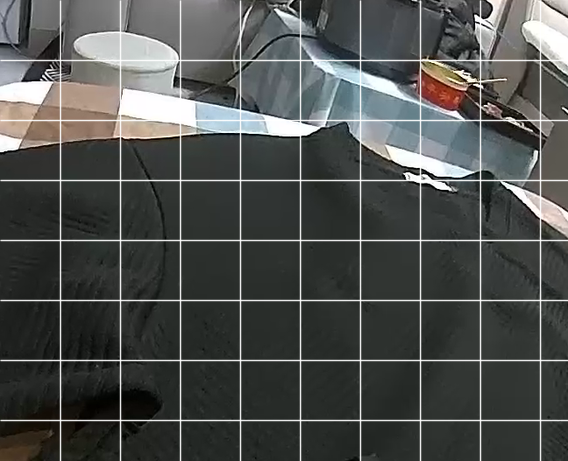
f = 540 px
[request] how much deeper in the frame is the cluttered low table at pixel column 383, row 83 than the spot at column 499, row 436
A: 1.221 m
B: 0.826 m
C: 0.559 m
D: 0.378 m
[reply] B
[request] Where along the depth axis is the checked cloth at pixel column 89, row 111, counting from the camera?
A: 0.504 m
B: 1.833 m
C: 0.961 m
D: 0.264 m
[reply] A
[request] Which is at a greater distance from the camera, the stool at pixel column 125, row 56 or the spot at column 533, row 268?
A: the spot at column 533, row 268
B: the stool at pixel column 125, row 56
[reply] B
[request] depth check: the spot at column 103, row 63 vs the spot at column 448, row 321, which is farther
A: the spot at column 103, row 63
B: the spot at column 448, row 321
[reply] A
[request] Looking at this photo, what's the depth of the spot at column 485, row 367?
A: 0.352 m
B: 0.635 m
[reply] A
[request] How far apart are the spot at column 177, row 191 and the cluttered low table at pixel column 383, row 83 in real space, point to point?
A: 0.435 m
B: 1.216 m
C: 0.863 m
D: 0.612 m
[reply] C
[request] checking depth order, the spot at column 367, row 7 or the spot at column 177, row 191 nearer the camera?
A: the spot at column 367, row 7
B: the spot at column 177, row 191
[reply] B
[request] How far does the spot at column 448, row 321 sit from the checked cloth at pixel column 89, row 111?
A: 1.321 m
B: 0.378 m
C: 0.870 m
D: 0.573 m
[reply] B
